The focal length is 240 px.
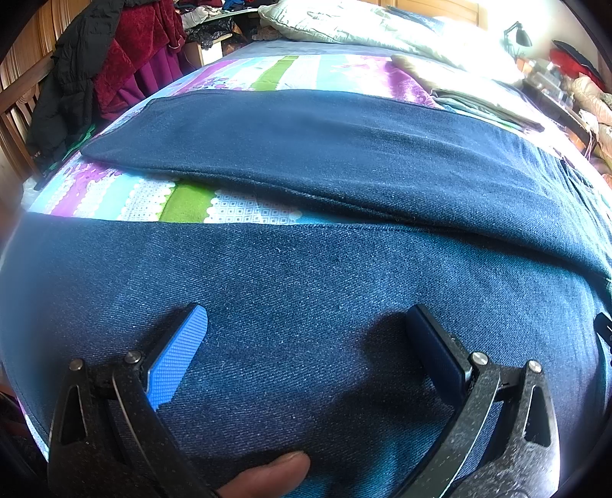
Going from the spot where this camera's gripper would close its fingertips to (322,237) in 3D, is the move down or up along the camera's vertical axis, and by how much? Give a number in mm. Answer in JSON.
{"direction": "up", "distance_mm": 40}

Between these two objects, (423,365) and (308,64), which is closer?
(423,365)

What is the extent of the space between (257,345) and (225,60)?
91.5cm

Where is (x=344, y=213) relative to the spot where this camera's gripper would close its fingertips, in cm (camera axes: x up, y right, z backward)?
(5.6, 2.6, -2.2)

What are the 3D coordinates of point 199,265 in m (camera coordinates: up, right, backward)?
(-0.012, -0.064, -0.135)

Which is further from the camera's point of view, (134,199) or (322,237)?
(134,199)

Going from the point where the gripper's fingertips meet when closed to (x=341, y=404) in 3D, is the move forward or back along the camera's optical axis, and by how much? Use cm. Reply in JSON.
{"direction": "back", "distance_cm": 4.0}

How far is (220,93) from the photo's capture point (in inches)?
11.78

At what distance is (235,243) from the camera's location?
0.465 feet

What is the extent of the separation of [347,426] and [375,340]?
4.6 centimetres

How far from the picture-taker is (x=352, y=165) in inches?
6.75

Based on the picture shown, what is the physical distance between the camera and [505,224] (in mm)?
123

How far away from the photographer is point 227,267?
0.133 meters

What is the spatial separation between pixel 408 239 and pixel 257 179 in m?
0.113

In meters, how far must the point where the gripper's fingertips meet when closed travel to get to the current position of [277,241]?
0.042

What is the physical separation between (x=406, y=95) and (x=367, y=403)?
380mm

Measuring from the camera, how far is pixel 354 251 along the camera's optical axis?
0.443ft

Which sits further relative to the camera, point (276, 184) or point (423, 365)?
point (276, 184)

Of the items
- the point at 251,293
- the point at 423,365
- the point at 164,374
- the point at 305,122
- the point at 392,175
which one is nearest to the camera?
the point at 164,374

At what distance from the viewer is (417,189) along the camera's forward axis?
0.486 ft

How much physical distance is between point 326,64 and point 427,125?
33.4 centimetres

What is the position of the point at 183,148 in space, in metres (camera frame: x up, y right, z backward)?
(0.101, -0.126, -0.209)

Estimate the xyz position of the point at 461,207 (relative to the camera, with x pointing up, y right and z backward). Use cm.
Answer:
(2.6, 10.7, -13.4)

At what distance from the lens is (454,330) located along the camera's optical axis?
10.5 cm

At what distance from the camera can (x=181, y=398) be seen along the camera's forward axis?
0.089 meters

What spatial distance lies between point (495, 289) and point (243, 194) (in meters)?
0.190

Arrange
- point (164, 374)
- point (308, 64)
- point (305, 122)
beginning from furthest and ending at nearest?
1. point (308, 64)
2. point (305, 122)
3. point (164, 374)
